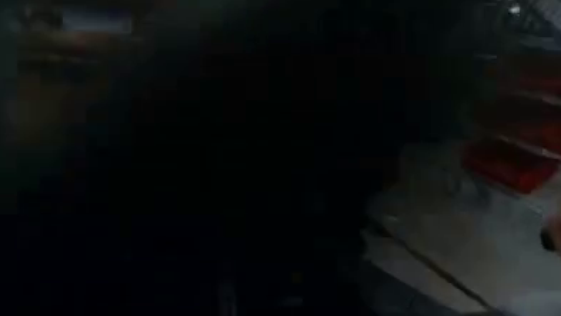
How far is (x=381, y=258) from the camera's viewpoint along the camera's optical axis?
272.5 centimetres

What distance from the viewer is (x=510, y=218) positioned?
3803mm

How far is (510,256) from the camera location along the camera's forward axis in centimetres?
305.9

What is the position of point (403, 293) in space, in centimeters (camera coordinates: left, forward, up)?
(-2.0, 7.7, -2.2)

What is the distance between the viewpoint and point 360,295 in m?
0.08

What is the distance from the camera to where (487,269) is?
2.81 m

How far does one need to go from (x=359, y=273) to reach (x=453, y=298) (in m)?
2.60

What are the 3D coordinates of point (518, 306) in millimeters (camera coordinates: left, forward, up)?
(-396, 811, -250)

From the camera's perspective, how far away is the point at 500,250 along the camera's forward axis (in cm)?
313.2

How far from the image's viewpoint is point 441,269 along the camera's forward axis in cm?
271.7

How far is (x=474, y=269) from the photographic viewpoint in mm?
2776

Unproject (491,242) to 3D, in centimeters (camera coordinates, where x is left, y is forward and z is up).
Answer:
(-139.7, 324.1, -56.7)

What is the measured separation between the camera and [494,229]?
3494mm
